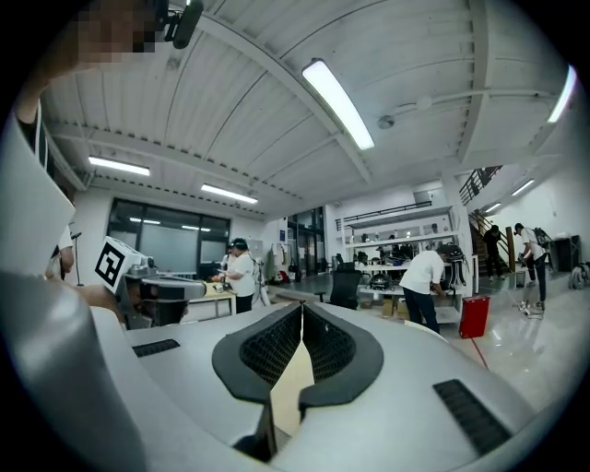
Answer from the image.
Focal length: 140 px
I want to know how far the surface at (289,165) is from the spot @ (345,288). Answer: 2.26 m
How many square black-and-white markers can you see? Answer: I can see one square black-and-white marker.
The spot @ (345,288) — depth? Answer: 2.06 m
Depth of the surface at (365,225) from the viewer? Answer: 2.67 m
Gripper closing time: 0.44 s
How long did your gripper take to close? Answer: 0.44 s
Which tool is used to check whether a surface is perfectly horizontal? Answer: A spirit level
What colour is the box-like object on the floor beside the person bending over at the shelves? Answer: Red
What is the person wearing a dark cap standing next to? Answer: A table
